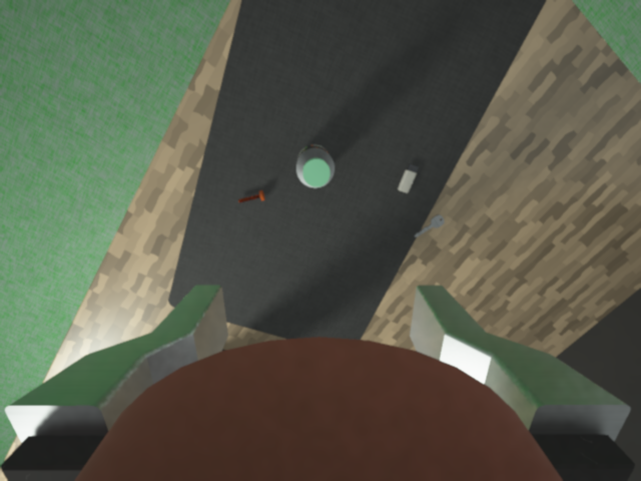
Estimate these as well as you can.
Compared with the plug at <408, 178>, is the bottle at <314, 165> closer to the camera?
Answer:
yes
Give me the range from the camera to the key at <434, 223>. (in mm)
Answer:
465
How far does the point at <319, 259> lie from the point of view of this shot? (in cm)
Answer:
48.2
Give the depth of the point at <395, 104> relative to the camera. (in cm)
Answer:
40.0
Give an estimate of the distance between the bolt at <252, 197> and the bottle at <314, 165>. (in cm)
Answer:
14.7
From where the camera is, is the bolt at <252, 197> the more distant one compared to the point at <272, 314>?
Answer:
no
